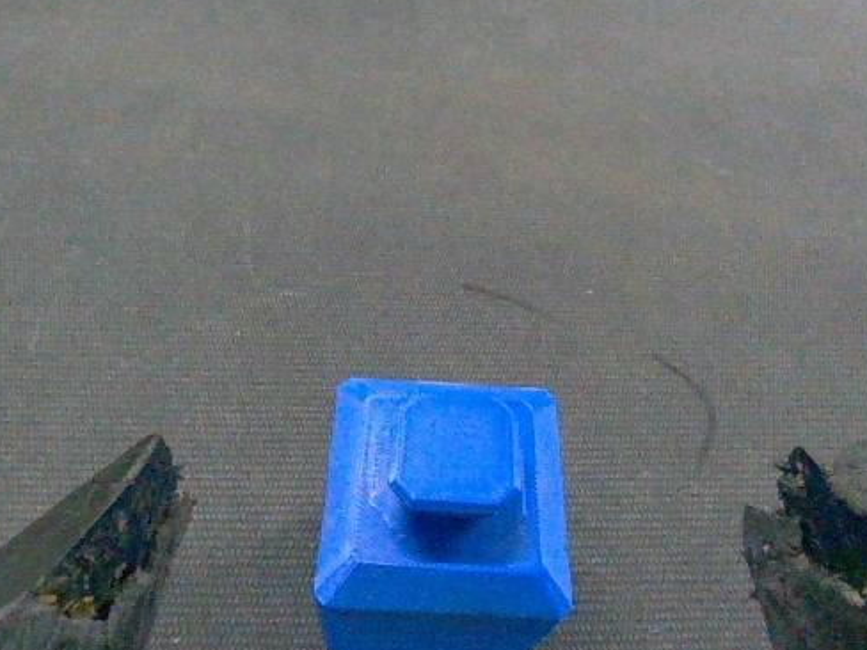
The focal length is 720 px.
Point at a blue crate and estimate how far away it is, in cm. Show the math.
Location: (445, 581)
Edge pixels: (323, 523), (566, 537)
Apparent size = √((566 − 323)² + (537 − 523)²) = 243 px
Physical size ≈ 4.2 cm
Distance from the camera = focal length × physical size ÷ apparent size = 720 × 4.2 ÷ 243 = 12.4 cm
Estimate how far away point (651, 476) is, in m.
0.218
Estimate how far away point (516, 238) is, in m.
0.278
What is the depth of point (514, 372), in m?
0.238
